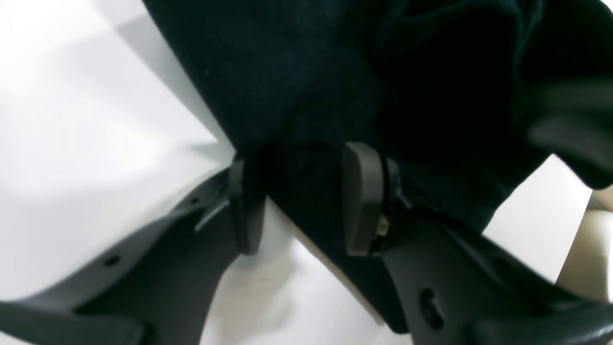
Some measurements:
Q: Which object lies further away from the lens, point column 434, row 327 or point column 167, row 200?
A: Point column 167, row 200.
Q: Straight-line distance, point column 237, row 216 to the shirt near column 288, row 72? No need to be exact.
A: 3 inches.
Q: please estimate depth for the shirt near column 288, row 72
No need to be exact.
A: 5 inches.
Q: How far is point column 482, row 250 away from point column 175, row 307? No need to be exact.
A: 3 inches.
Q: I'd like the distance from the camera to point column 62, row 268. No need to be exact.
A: 4 inches.
